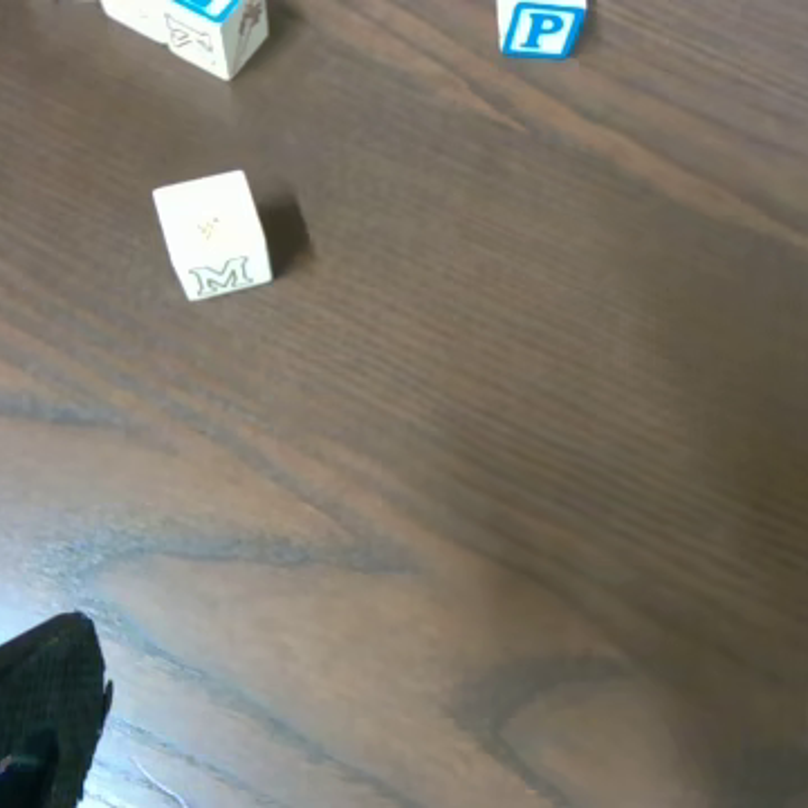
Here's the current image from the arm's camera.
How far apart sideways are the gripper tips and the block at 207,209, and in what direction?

8.0 cm to the left

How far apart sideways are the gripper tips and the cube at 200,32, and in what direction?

9.3 cm to the left

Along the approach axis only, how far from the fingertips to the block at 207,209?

17.1 cm

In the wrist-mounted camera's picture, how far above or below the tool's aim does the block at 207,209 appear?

2.9 cm up

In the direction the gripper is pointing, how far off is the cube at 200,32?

22.9 cm

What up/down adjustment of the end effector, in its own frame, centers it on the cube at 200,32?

8.4 cm up

